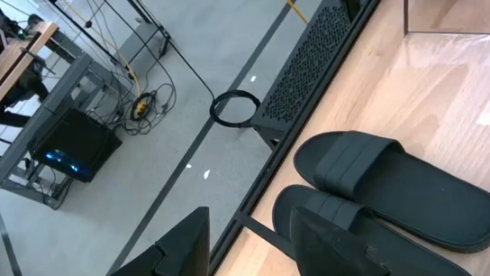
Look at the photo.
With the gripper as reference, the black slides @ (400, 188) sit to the right.
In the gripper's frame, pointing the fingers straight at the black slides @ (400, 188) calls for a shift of 0.202 m to the right and 0.089 m down.
